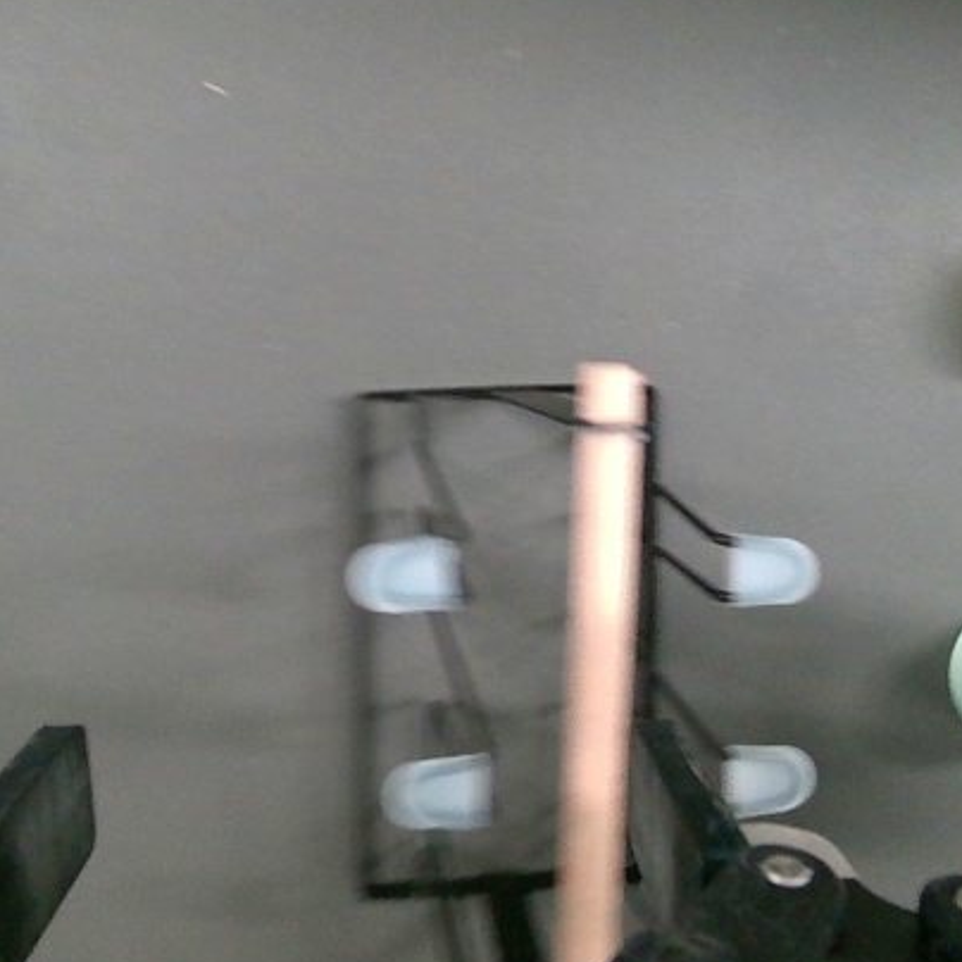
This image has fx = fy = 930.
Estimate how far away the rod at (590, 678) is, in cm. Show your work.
Actual size ≈ 1.6 cm
Edge pixels: (566, 677), (633, 680)
Size in the image = √((633 − 566)² + (680 − 677)²) = 67 px
Distance = focal length × actual size ÷ size in the image = 930 × 1.6 ÷ 67 = 22.2 cm
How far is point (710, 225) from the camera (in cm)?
41.4
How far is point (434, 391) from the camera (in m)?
0.411
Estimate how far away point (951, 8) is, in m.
0.415
